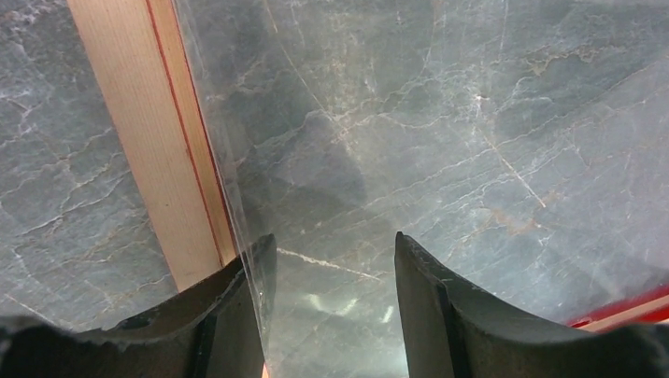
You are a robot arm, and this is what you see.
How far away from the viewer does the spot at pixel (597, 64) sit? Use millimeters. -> 164
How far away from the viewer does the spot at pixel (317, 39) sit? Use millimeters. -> 125
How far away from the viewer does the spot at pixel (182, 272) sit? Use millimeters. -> 150
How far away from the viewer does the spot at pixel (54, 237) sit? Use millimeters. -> 131
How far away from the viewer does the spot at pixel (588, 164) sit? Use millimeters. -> 193
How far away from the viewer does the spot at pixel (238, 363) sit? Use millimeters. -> 90
